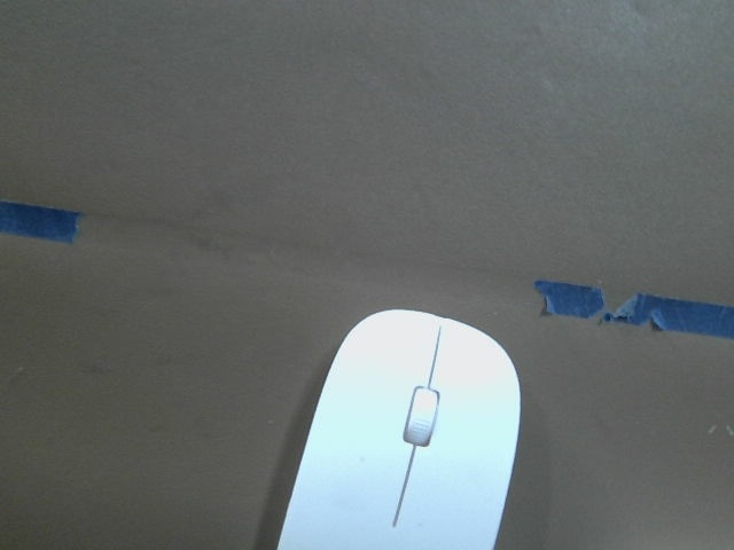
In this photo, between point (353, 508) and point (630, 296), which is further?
point (630, 296)

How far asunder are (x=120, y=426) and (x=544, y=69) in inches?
6.77

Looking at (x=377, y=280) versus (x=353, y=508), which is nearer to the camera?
(x=353, y=508)

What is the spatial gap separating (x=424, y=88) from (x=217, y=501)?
0.473 feet

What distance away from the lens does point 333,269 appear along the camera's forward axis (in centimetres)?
16.6

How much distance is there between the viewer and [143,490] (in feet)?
0.555

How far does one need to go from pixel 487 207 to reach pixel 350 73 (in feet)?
0.193

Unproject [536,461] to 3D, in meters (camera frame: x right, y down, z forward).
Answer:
(0.053, 0.057, 0.167)

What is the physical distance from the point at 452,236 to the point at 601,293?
49 millimetres

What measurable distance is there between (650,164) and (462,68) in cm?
6.4

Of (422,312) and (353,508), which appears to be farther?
(422,312)

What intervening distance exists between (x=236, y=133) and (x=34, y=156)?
6.4cm

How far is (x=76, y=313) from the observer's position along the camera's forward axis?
167mm

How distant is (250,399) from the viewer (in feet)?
0.550

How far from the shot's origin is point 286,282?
166 mm

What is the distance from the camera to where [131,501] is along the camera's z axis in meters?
0.169

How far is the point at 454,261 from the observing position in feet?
0.541

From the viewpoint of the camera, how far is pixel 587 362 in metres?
0.165

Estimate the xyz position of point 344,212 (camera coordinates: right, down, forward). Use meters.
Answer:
(-0.007, -0.020, 0.165)

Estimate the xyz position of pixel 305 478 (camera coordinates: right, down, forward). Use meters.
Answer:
(-0.017, 0.054, 0.144)

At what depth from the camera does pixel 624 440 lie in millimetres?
166
